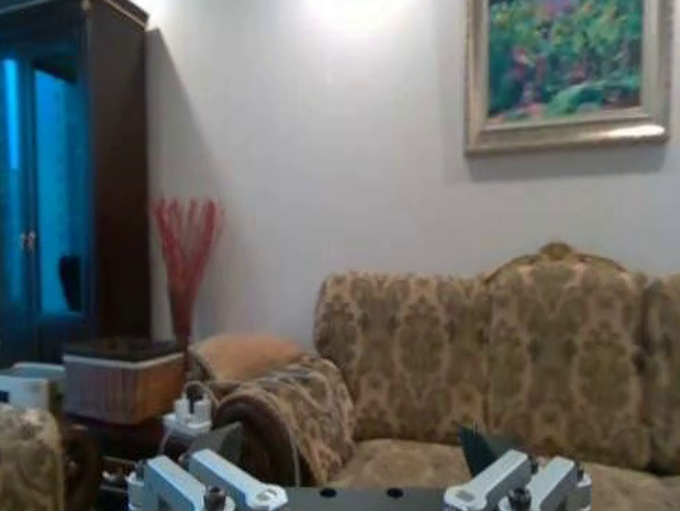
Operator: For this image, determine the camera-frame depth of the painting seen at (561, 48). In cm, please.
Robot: 202.4
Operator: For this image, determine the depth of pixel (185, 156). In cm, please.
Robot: 261.8
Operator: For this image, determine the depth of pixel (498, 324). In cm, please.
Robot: 181.9
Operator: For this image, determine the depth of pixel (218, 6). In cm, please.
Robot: 256.0
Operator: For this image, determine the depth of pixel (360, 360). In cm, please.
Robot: 193.5
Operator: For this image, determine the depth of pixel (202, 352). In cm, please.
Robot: 201.9
